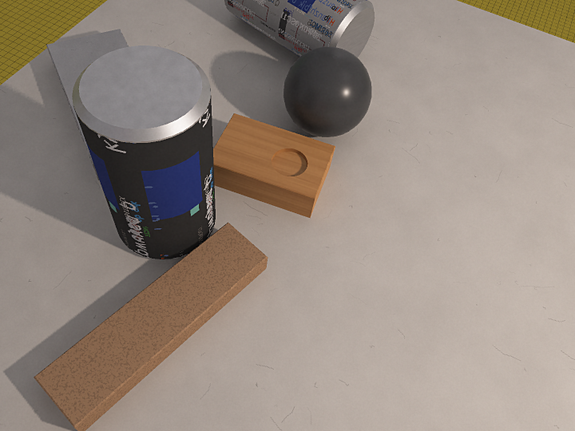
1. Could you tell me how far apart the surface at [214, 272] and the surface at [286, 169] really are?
~0.092 metres.
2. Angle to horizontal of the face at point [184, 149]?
~90 degrees.
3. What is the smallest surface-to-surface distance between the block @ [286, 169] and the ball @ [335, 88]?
~0.008 metres.
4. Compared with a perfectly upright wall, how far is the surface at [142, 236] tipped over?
~0 degrees.
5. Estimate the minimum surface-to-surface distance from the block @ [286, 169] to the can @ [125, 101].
~0.008 metres.
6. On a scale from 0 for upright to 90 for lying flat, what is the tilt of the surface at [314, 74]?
~54 degrees.
